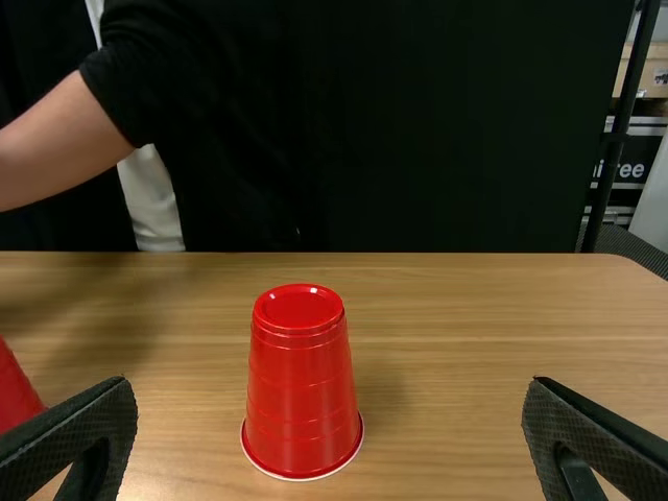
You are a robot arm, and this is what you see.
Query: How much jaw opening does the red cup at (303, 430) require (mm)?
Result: ~73 mm.
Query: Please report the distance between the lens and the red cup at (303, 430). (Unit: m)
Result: ~0.273 m.
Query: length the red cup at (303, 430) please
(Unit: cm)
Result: ~13.8 cm.
